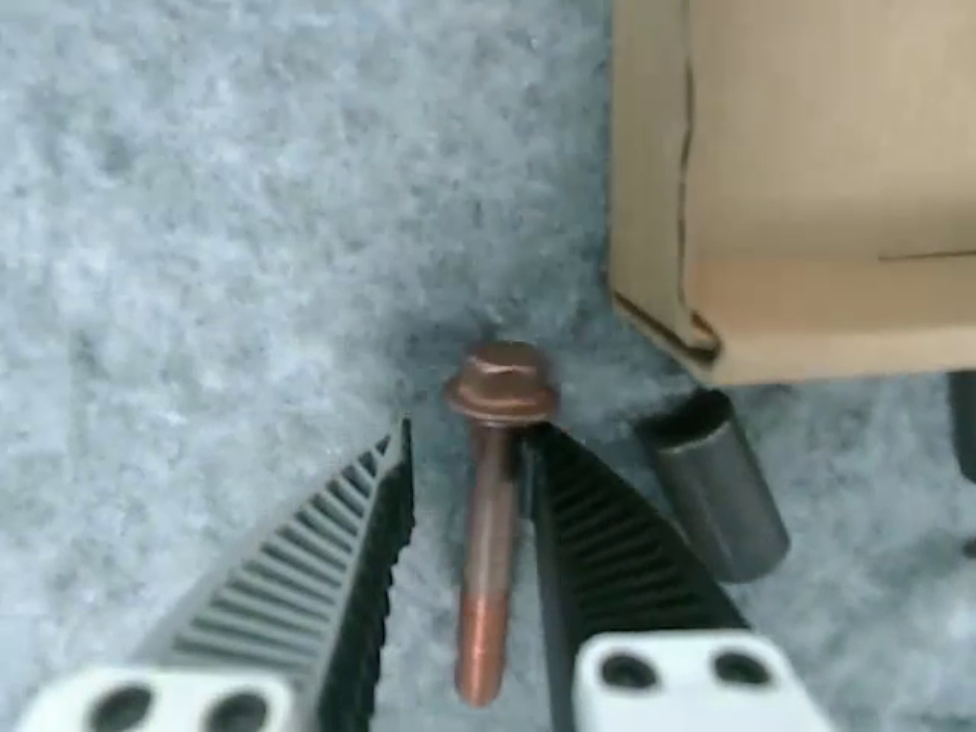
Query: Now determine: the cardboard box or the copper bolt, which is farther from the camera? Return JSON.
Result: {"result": "copper bolt"}
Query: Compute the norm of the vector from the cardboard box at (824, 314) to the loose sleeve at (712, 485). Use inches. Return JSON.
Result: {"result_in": 1.5}
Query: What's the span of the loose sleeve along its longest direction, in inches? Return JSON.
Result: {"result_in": 1.4}
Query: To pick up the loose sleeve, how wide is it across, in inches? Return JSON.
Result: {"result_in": 0.7}
